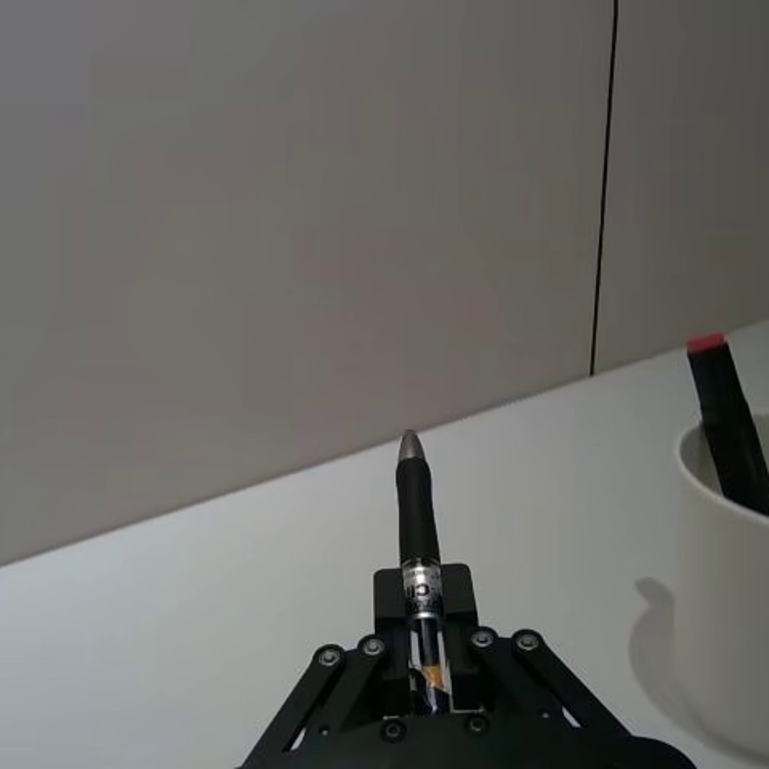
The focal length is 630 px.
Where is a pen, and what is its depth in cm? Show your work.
Position in the image: (728, 425)
Edges: (707, 437), (753, 424)
Size in the image = sqrt((753 - 707)**2 + (437 - 424)**2) = 48 px
Actual size ~ 1.7 cm
Distance from the camera = focal length * actual size / size in the image = 630 * 1.7 / 48 = 22.3 cm
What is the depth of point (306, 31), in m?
0.359
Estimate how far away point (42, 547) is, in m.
0.377
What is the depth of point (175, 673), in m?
0.293
